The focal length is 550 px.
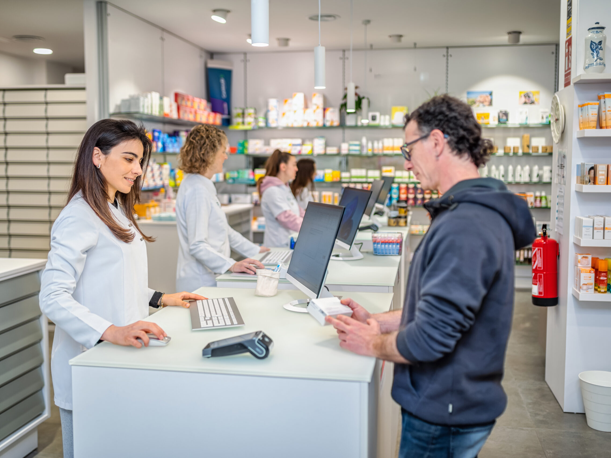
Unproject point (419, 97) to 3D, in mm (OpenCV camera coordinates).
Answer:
(1577, -1830, 7679)

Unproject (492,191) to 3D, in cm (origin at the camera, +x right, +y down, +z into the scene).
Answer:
(46, -9, 136)

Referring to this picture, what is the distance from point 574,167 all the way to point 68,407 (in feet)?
10.3

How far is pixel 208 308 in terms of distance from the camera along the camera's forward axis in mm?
2194

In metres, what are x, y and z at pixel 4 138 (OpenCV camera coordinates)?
(-3.00, -0.90, 5.44)

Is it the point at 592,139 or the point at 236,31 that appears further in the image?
the point at 236,31

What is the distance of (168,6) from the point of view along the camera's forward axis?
5454mm

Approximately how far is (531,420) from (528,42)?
550cm

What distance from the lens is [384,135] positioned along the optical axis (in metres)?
7.72

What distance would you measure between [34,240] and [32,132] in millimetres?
1076

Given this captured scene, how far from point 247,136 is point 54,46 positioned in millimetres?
2892

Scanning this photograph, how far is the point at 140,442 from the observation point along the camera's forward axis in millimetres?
1634

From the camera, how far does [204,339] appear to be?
73.6 inches

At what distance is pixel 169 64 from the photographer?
6.61 metres

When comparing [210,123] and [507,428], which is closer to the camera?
[507,428]

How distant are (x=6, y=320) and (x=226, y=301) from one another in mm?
1289

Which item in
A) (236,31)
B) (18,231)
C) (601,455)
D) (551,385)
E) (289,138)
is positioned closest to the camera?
(601,455)

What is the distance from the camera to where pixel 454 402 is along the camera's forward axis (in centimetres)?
138

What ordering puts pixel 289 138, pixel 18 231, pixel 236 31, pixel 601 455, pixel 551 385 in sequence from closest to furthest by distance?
pixel 601 455 < pixel 551 385 < pixel 18 231 < pixel 236 31 < pixel 289 138

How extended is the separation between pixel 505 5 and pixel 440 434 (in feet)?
16.9

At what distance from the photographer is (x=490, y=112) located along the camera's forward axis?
24.2 feet

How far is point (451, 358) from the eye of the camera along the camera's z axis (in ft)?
4.55

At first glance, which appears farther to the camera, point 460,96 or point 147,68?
point 460,96
